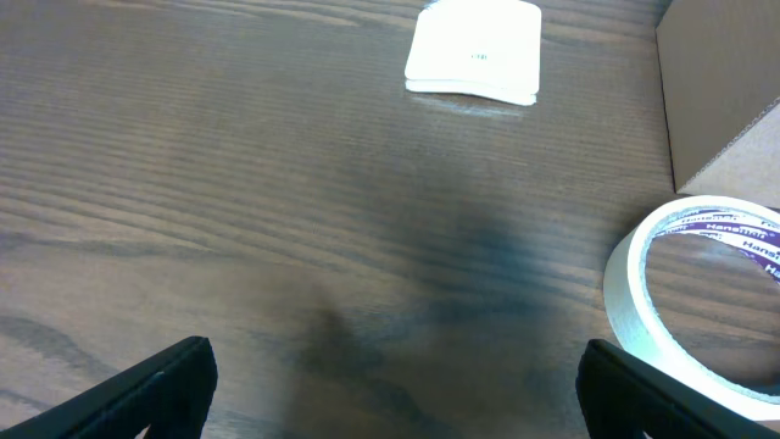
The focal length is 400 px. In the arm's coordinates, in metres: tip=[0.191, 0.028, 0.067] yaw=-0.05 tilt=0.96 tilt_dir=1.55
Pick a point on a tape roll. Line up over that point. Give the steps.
Tape roll: pixel (737, 223)
Going straight down, the gripper lands at: (396, 393)
Error right in the image: about 0.155 m
Error up in the image: about 0.069 m
Image right, in the arm's axes = (cos(yaw), sin(yaw)) = (cos(-0.05), sin(-0.05)) = (0.999, -0.050)
Image up, in the arm's axes = (-sin(yaw), cos(yaw)) = (0.050, 0.999)
Move = error right * image right + error up * image up = 0.155 * (0.999, -0.050) + 0.069 * (0.050, 0.999) = (0.158, 0.061) m
Goal = tip + move = (0.191, 0.028) + (0.158, 0.061) = (0.349, 0.089) m
Distance to move = sqrt(0.158^2 + 0.061^2) = 0.169 m
Already lined up (within 0.02 m)? 0.169 >= 0.02, so no
